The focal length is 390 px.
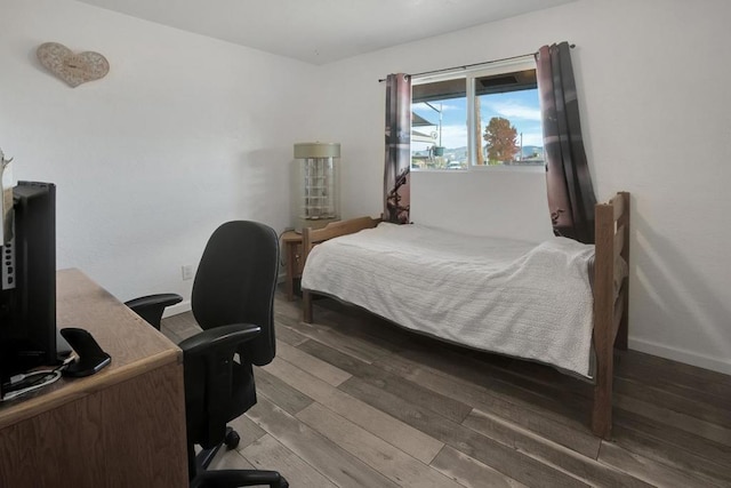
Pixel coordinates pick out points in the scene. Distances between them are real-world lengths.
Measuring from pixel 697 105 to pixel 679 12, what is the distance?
535 millimetres

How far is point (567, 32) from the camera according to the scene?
8.39 ft

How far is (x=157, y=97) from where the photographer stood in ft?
9.47

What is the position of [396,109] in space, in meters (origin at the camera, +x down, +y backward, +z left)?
(-1.16, -3.37, -0.27)

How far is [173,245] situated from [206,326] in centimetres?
182

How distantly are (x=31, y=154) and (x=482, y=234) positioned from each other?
122 inches

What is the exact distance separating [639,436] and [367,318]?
1.87 m

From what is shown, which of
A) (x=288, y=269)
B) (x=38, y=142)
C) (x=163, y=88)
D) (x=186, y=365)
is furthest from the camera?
(x=288, y=269)

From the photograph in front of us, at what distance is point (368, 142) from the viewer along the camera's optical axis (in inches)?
147

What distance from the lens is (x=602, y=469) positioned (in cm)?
153

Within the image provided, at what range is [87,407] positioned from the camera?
0.82 metres

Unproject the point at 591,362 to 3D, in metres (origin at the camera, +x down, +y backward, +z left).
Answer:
(0.52, -1.69, -0.98)

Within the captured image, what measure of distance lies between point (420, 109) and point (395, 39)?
0.61 meters

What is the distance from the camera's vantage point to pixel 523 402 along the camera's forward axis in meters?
1.99

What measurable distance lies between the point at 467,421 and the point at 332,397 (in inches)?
27.0

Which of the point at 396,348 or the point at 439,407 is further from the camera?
the point at 396,348

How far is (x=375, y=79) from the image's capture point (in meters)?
3.60

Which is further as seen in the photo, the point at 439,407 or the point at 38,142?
the point at 38,142

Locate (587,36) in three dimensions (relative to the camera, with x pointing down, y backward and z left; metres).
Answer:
(-1.32, -2.48, -1.41)

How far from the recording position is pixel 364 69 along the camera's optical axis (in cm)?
367

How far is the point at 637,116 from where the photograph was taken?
2359 millimetres

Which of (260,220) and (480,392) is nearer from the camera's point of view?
(480,392)

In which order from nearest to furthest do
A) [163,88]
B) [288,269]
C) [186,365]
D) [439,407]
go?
[186,365] → [439,407] → [163,88] → [288,269]
